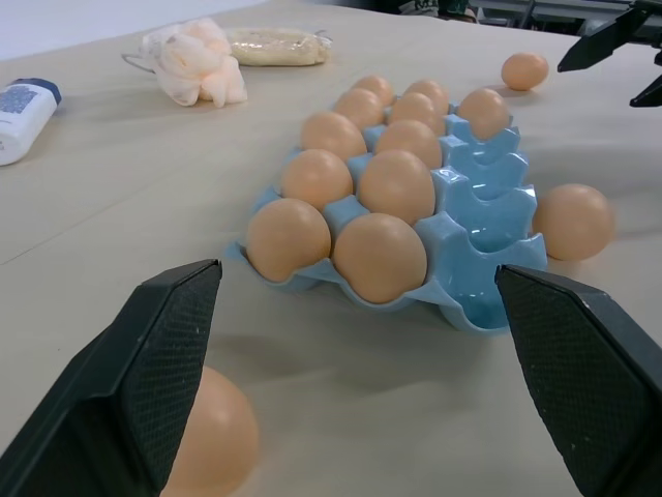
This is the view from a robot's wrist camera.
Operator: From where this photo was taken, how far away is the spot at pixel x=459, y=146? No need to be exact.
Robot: That's 26 centimetres.
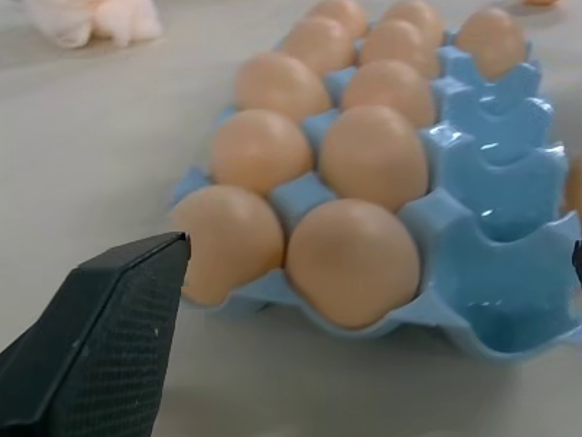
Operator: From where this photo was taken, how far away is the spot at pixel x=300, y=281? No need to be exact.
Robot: That's 17 centimetres.
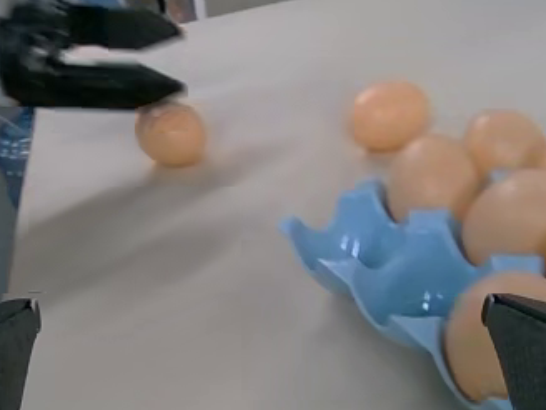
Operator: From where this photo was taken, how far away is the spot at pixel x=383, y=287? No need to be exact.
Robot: That's 27 centimetres.
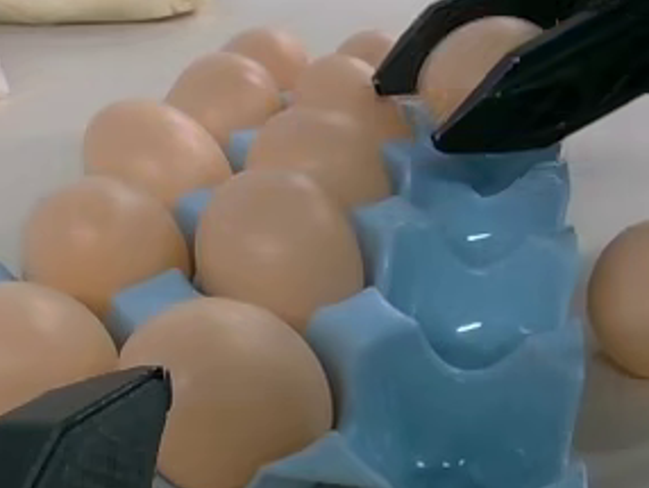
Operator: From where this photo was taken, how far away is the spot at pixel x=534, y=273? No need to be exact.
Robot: That's 22 centimetres.
